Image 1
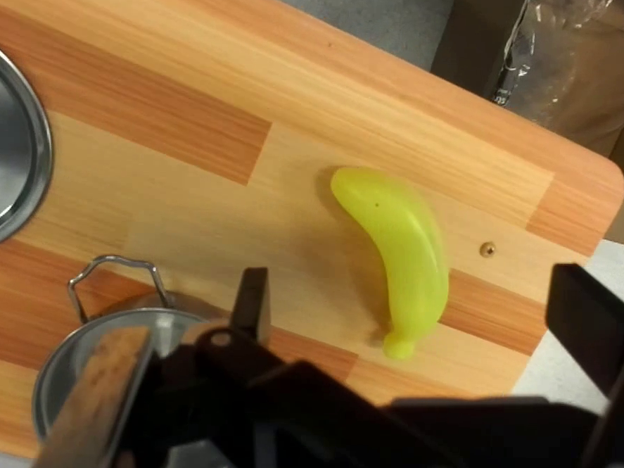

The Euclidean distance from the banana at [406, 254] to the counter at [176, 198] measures 10.5 cm.
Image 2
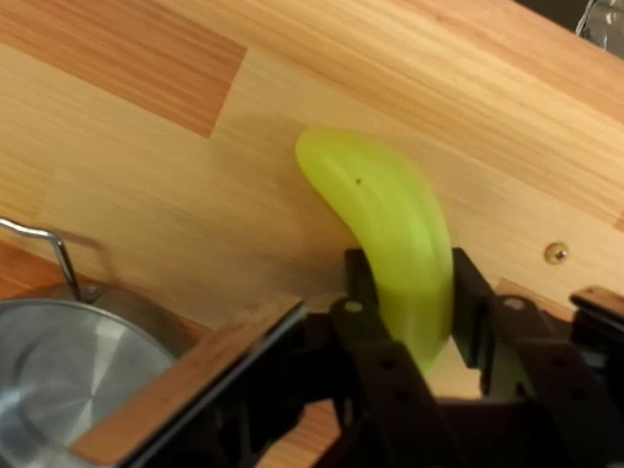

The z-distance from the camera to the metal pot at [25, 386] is 19.0 cm.
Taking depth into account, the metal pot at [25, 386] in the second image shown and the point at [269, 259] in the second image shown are 10.1 cm apart.
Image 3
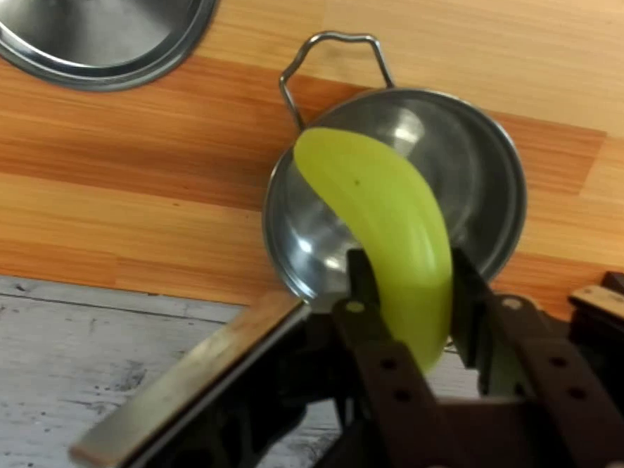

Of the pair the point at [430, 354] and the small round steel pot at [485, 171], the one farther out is the small round steel pot at [485, 171].
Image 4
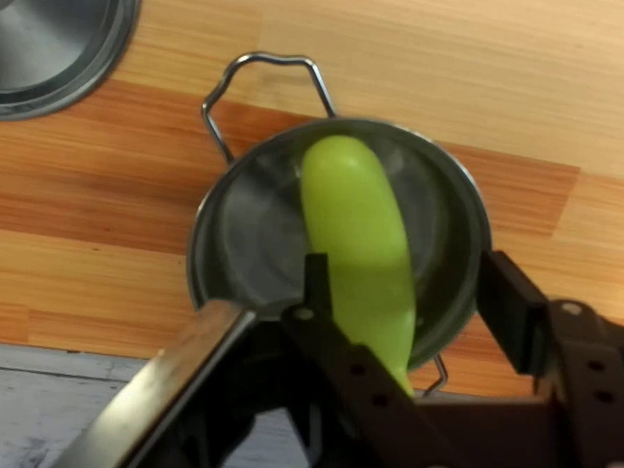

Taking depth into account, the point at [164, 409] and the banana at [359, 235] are 8.3 cm apart.
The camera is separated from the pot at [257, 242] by 19.4 cm.
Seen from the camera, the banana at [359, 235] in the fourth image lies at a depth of 15.9 cm.
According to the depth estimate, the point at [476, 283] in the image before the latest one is 14.1 cm from the camera.
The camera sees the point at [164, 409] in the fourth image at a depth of 9.3 cm.
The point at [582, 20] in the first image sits 78.3 cm from the camera.
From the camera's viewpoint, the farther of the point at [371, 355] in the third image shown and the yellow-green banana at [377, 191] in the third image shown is the yellow-green banana at [377, 191] in the third image shown.
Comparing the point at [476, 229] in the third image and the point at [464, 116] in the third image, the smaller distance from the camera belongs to the point at [464, 116] in the third image.
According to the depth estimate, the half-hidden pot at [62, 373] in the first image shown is 23.3 cm from the camera.
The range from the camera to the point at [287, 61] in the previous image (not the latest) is 19.7 cm.
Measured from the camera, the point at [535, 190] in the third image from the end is 17.0 cm away.
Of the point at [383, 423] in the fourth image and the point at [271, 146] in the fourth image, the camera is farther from the point at [271, 146] in the fourth image.
